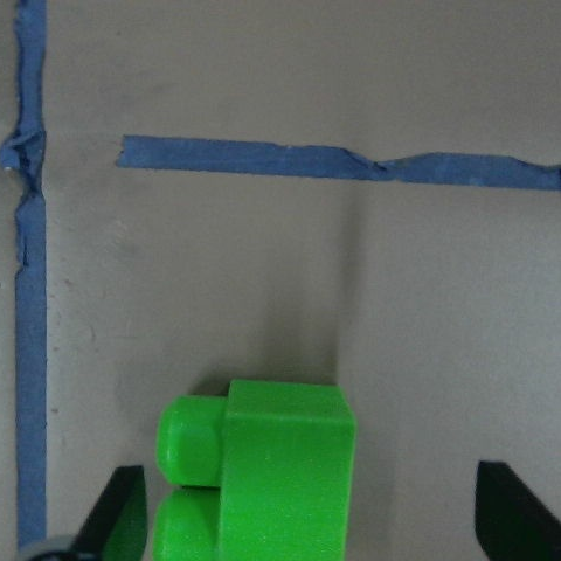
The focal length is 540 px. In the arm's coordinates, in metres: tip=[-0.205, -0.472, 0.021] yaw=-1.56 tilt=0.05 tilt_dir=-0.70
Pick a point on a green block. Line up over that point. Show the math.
Green block: pixel (277, 468)
Going straight down, the gripper lands at: (307, 476)
Gap right in the picture ≈ -0.009 m
Gap up in the picture ≈ 0.005 m
Picture right, in the arm's axes = (cos(yaw), sin(yaw)) = (cos(-1.56), sin(-1.56)) = (0.011, -1.000)
Picture up, in the arm's axes = (-sin(yaw), cos(yaw)) = (1.000, 0.011)
Move = gap right × picture right + gap up × picture up = -0.009 × (0.011, -1.000) + 0.005 × (1.000, 0.011) = (0.005, 0.009) m
Goal = tip + move = (-0.205, -0.472) + (0.005, 0.009) = (-0.200, -0.463) m
Length of the move = √(0.005² + 0.009²) = 0.010 m
Lined up before the move (within 0.02 m)? 0.010 < 0.02, so yes
